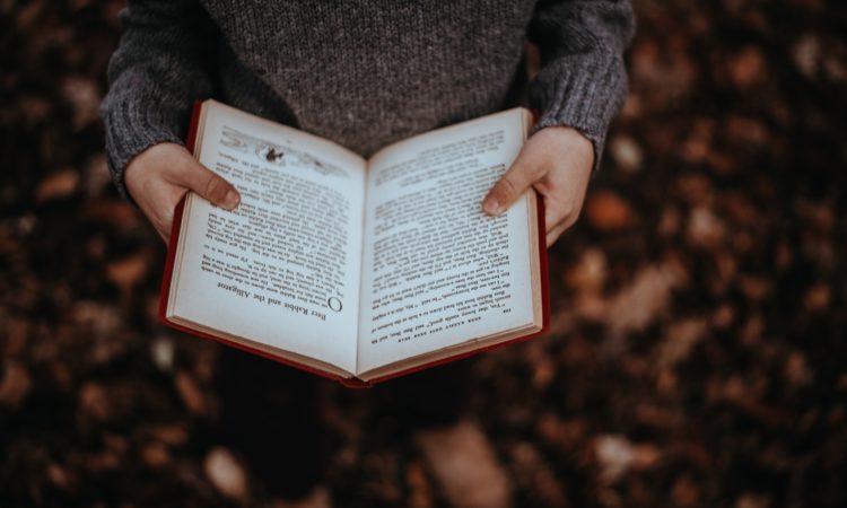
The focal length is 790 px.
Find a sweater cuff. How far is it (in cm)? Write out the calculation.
Position in the image: (581, 97)
Endpoints: (535, 105), (626, 88)
Size in pixels = sqrt((626 - 535)^2 + (105 - 88)^2) = 93 px
Actual size ≈ 6.4 cm
Depth = focal length * actual size / size in pixels = 790 * 6.4 / 93 = 54.4 cm
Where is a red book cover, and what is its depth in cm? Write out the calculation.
Position in the image: (311, 368)
Endpoints: (165, 270), (548, 327)
Size in pixels = sqrt((548 - 165)^2 + (327 - 270)^2) = 387 px
Actual size ≈ 24.2 cm
Depth = focal length * actual size / size in pixels = 790 * 24.2 / 387 = 49.4 cm
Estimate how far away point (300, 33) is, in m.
0.510
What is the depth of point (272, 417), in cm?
75.1
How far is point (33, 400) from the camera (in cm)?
79.8
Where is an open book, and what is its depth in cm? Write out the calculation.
Position in the image: (356, 246)
Endpoints: (173, 243), (546, 253)
Size in pixels = sqrt((546 - 173)^2 + (253 - 243)^2) = 373 px
Actual size ≈ 24.3 cm
Depth = focal length * actual size / size in pixels = 790 * 24.3 / 373 = 51.5 cm
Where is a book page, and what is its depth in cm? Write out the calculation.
Position in the image: (274, 239)
Endpoints: (256, 117), (290, 350)
Size in pixels = sqrt((290 - 256)^2 + (350 - 117)^2) = 235 px
Actual size ≈ 15.3 cm
Depth = focal length * actual size / size in pixels = 790 * 15.3 / 235 = 51.4 cm
